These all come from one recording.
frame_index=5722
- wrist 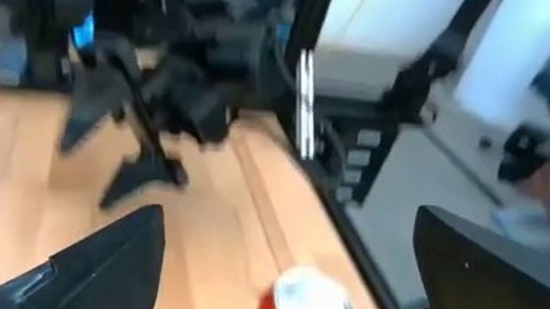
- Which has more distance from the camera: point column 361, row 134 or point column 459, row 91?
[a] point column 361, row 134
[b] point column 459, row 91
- b
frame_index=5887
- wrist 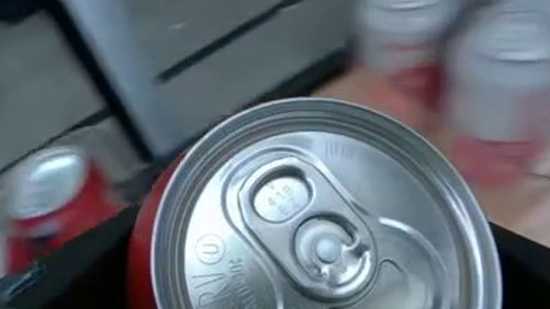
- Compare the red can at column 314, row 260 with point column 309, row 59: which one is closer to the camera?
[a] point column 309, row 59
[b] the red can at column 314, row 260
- b
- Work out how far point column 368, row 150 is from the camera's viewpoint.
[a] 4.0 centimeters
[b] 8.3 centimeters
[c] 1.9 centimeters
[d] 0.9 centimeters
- b
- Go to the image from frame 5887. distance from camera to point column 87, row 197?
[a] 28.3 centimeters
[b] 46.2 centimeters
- a
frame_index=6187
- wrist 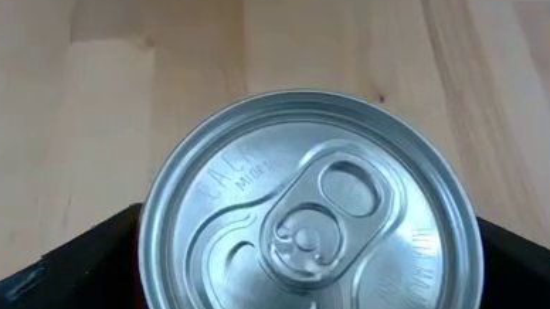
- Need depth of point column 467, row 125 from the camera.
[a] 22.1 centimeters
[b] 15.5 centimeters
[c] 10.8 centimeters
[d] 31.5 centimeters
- a
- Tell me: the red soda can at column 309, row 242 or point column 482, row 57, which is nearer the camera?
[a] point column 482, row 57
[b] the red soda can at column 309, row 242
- b
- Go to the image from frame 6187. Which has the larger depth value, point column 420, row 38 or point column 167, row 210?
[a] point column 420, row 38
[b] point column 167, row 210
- a
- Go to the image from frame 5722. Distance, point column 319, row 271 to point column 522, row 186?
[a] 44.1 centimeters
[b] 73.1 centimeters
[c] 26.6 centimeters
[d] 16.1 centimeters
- a
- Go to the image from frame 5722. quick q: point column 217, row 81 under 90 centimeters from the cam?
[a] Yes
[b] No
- a
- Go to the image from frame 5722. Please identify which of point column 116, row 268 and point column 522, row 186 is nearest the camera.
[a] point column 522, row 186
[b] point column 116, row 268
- b
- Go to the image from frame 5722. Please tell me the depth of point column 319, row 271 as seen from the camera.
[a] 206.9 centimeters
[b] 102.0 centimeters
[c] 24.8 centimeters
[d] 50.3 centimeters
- d
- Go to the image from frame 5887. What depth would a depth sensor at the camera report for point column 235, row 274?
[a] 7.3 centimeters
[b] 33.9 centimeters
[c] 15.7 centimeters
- a
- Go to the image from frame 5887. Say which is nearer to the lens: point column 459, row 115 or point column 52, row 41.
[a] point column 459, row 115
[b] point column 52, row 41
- a
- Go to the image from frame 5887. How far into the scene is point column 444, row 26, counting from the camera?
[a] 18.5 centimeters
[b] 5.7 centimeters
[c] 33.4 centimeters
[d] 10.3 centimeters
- c
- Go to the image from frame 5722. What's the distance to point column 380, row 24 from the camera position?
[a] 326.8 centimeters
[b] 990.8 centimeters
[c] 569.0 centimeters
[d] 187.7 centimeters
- a
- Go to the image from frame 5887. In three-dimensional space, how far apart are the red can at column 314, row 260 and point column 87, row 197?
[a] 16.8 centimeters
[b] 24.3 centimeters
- b
